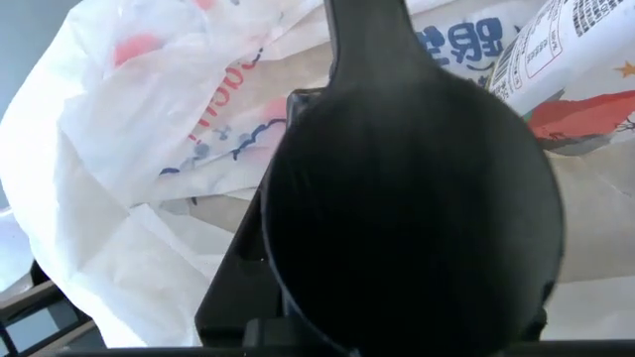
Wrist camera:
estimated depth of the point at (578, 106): 12 centimeters
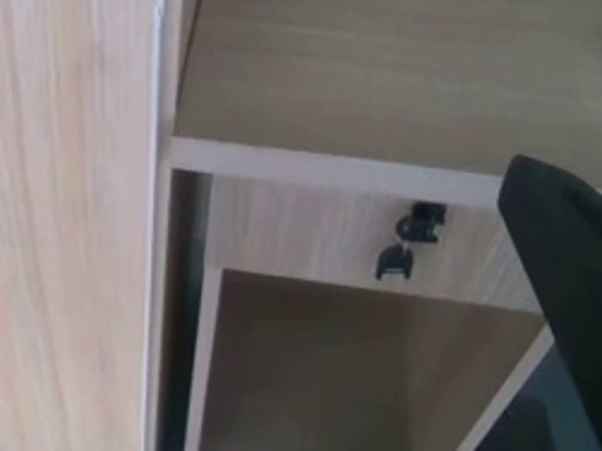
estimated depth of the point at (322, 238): 62 centimeters
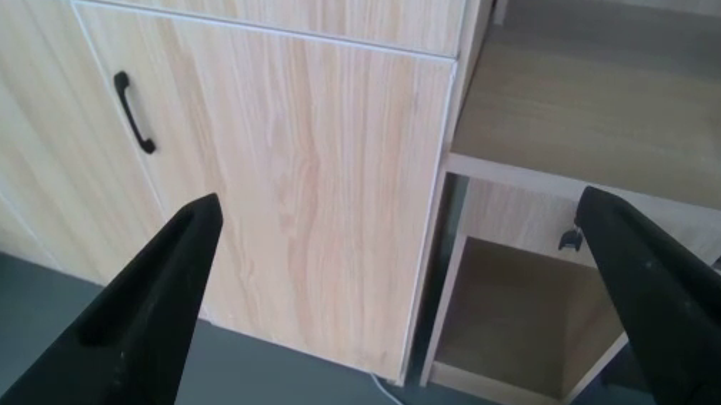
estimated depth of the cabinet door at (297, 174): 68 centimeters
